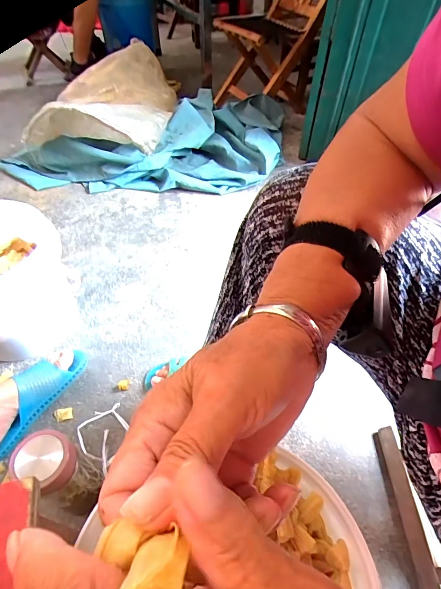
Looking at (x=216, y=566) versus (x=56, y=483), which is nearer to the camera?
(x=216, y=566)

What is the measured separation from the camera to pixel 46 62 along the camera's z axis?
150.9cm

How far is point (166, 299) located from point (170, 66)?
1.517m

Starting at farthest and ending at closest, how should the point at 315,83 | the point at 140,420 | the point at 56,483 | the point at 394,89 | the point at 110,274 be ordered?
1. the point at 315,83
2. the point at 110,274
3. the point at 56,483
4. the point at 394,89
5. the point at 140,420

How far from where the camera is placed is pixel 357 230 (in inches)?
8.56

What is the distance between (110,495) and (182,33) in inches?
102.68

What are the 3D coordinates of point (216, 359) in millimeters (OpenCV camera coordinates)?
(-2, 29, 150)

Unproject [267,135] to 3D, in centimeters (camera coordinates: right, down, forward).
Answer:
(16.9, -57.3, 122.1)

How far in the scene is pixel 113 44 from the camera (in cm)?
157.3

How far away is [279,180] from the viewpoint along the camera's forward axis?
0.318m

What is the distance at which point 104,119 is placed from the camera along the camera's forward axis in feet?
2.980

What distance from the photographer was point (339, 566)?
0.298 metres

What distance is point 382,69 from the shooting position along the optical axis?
40.21 inches

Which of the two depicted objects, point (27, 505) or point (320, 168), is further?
point (320, 168)

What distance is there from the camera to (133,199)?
103.5 cm

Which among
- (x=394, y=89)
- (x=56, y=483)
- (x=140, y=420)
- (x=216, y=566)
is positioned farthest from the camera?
(x=56, y=483)

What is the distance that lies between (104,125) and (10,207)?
1.363 ft

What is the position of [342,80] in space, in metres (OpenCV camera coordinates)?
(0.375, -0.659, 1.043)

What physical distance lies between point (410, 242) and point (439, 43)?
0.156m

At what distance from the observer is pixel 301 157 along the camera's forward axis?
125.2 cm

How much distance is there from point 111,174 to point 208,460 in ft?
3.507

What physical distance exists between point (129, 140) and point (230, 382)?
1021 millimetres

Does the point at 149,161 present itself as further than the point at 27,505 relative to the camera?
Yes
